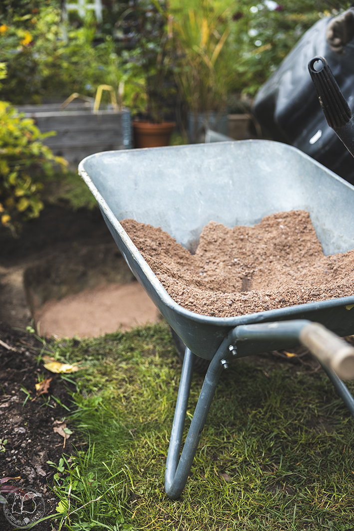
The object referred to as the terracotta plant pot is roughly 0.2 meters long.
